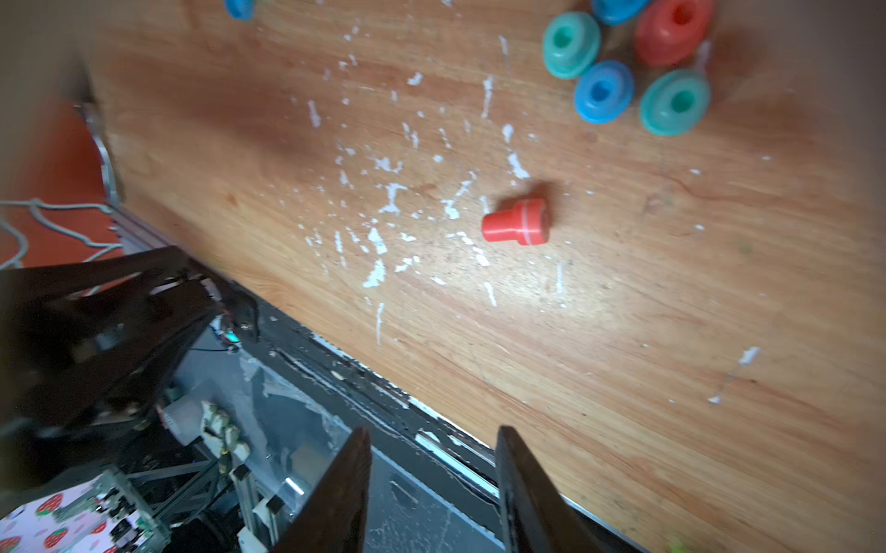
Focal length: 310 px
[request] For this frame, decide whether the end effector is aligned with the red cap @ (521,223) to within 3.7 centimeters. Reply YES or NO.
[reply] NO
